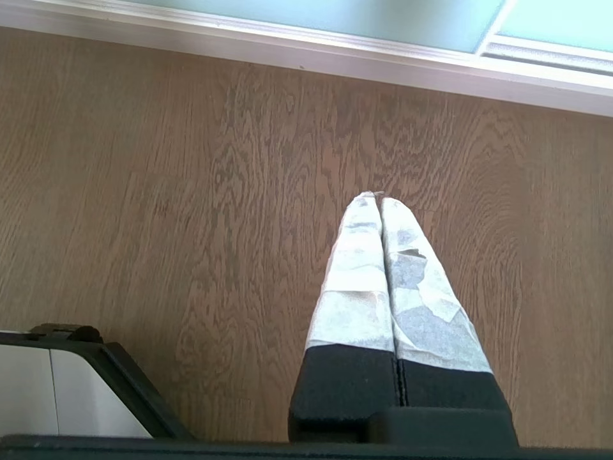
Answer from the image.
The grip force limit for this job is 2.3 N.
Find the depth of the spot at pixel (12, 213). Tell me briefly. The spot at pixel (12, 213) appears at a camera distance of 663 mm.
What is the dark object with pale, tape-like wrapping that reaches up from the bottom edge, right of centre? It is your own gripper, with its two finger tips wrapped in whitish material.
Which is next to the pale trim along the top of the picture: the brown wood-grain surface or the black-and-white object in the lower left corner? The brown wood-grain surface
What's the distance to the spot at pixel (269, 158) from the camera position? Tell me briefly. The estimated depth of the spot at pixel (269, 158) from the camera is 668 mm.
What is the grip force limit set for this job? 2.3 N
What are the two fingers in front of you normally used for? They are normally used for gripping and holding objects.
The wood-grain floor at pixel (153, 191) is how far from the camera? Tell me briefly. The camera sees the wood-grain floor at pixel (153, 191) at a depth of 664 mm.
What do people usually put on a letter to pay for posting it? A postage stamp
